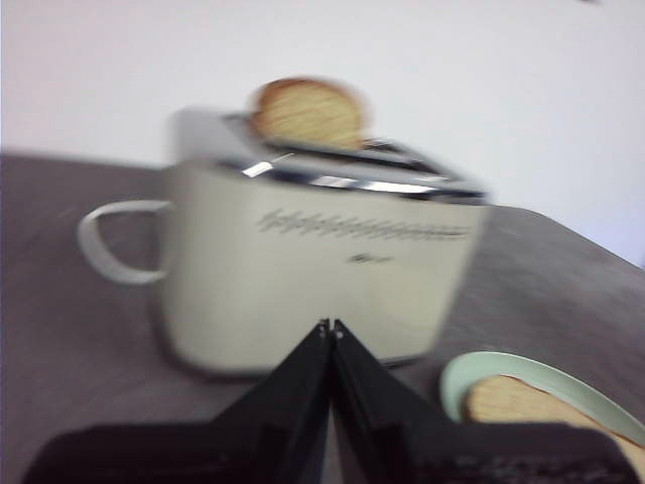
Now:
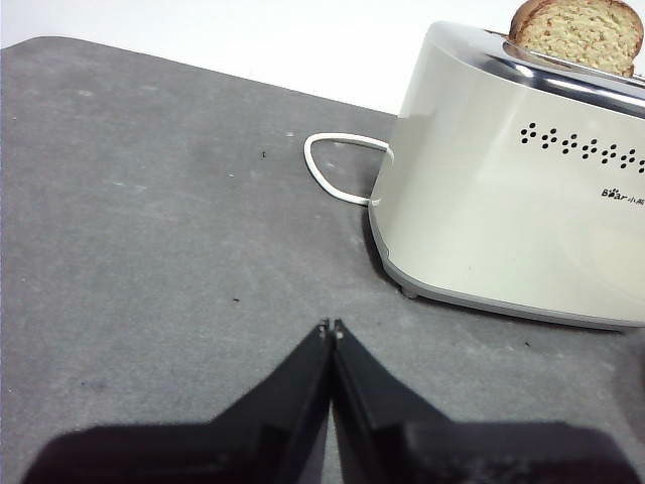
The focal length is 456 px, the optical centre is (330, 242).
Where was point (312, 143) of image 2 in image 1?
[94, 221]
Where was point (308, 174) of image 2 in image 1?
[88, 261]
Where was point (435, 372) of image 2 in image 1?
hidden
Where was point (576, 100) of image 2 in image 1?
[299, 190]
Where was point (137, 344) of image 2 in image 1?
out of view
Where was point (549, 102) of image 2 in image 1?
[277, 194]
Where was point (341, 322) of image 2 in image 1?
on the gripper
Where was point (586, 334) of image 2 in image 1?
hidden
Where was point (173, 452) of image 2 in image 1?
on the gripper
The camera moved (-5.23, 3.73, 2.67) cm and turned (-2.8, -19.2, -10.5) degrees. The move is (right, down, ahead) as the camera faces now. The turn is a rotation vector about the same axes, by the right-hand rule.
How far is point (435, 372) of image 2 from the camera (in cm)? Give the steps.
In image 1: hidden, so can't triangulate
Depth by eye ~ 29.9 cm
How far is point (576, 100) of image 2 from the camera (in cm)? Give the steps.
In image 1: (299, 190)
Lens distortion: small
Without the rotation = (299, 190) rotated by (2.8, 19.2, 10.5) degrees = (467, 174)
Shift in x = 467 - 576 = -109 px
Pixels from centre = 467 - 330 = 137 px
Depth = (focal length * move right - pixels from centre * move ahead) / shift = (456 * (-5.23) - 137 * 2.67) / (-109) = (-2384.88 - 365.79) / (-109) = -2750.67 / (-109) = 25.2 cm
